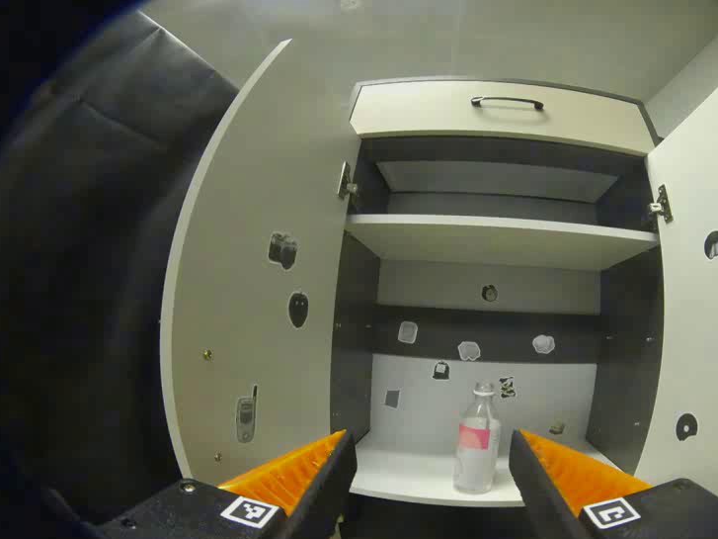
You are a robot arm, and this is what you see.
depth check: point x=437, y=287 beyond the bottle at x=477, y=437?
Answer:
Yes.
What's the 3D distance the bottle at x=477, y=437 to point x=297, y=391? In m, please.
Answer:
0.247 m.
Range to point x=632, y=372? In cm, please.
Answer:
34.0 cm.
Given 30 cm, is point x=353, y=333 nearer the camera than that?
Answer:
No.
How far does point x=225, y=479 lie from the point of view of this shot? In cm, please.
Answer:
19.1 cm.
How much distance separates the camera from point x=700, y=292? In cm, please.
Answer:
19.2 cm.
